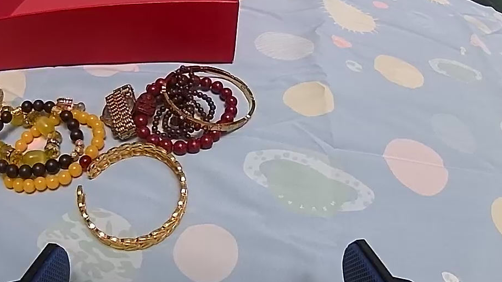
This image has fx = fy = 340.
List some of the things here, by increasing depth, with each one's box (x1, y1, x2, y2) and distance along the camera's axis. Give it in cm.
- gold bangle: [77, 142, 188, 251]; 18.5 cm
- dark red bead bracelet: [132, 67, 238, 155]; 19.6 cm

